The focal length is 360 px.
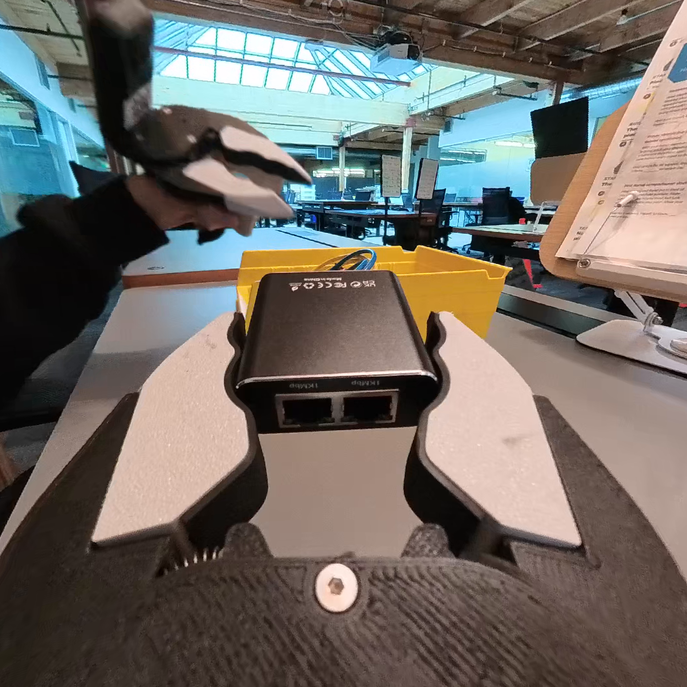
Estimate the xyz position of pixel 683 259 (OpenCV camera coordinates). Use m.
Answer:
(0.325, -0.081, 0.349)

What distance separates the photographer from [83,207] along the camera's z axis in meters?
0.33

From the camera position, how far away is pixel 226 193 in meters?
0.29

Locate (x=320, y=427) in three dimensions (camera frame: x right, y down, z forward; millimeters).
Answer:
(-7, 23, 100)

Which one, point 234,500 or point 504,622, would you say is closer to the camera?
point 504,622

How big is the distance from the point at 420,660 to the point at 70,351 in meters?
0.74

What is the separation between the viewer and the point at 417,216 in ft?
11.11

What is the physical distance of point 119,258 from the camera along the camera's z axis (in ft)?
1.16

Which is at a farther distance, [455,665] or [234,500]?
[234,500]

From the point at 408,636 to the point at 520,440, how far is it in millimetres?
46

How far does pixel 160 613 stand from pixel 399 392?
2.58 inches

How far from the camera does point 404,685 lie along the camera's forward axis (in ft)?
0.14

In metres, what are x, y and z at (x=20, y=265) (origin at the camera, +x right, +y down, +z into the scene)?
(-0.285, -0.069, 0.309)

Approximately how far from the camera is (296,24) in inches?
180.94

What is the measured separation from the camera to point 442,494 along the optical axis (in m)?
0.07

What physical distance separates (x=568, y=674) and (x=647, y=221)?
0.48m

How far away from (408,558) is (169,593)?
34 millimetres

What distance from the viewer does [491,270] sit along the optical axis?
0.43 meters

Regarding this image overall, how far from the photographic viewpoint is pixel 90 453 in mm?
73

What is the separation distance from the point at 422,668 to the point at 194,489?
45 mm
